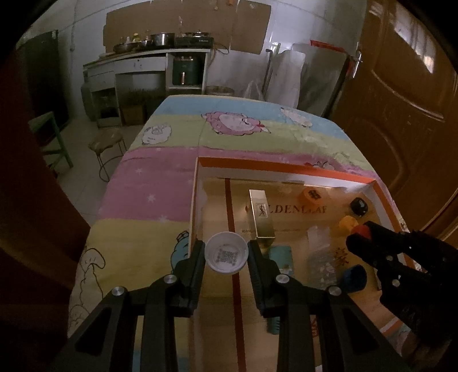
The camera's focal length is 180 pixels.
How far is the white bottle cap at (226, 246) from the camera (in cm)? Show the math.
True size ≈ 3.1 cm
Edge pixels: (223, 274), (229, 231)
Size in pixels = √((229 − 223)² + (274 − 231)²) = 43 px
Distance = focal length × true size / size in pixels = 180 × 3.1 / 43 = 13.0 cm
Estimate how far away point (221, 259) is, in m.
0.12
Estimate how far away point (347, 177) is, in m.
0.22
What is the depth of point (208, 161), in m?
0.19
